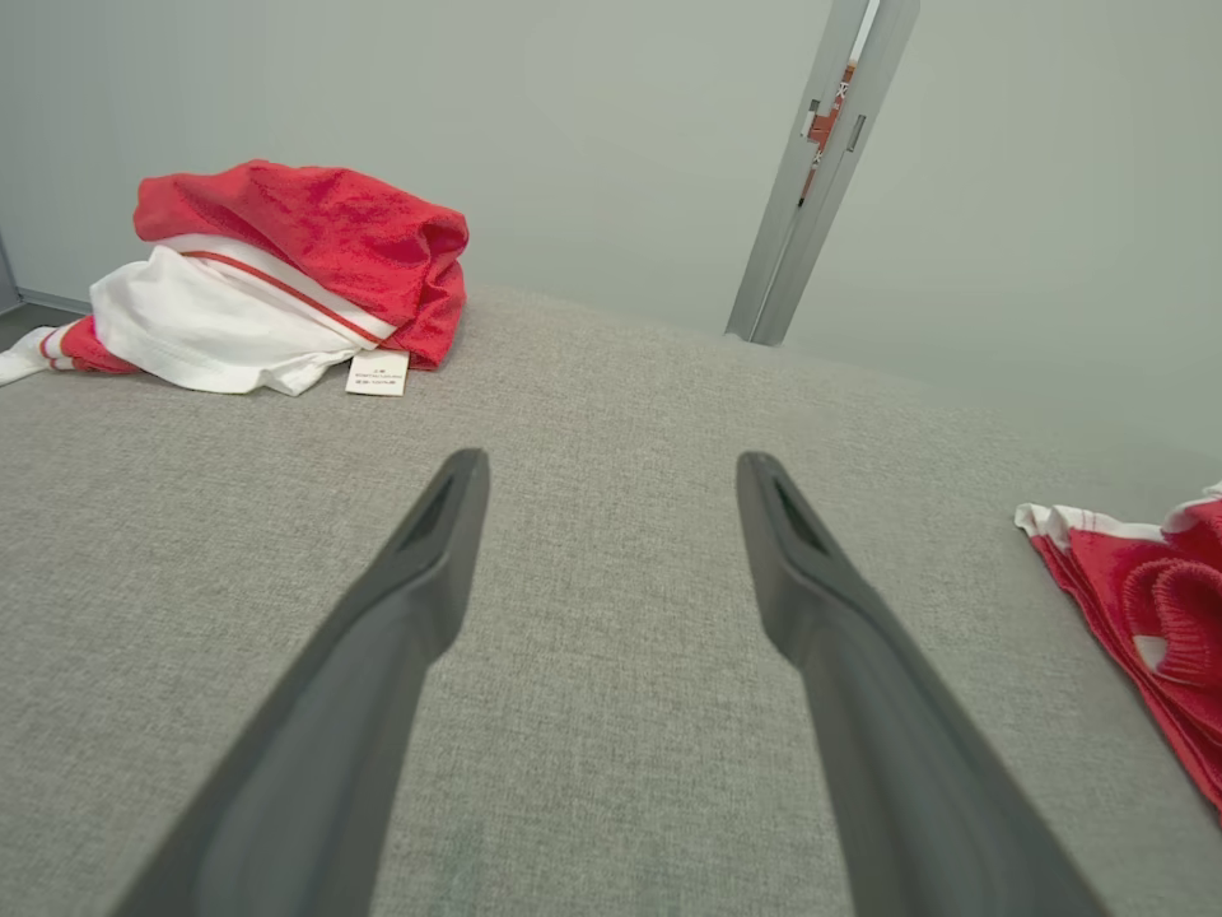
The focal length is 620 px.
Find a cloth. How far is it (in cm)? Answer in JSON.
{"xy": [297, 275], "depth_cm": 29.5}
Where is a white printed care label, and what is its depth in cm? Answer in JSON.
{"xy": [376, 377], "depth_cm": 29.8}
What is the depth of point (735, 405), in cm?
34.5
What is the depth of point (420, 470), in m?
0.256
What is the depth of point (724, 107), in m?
0.625
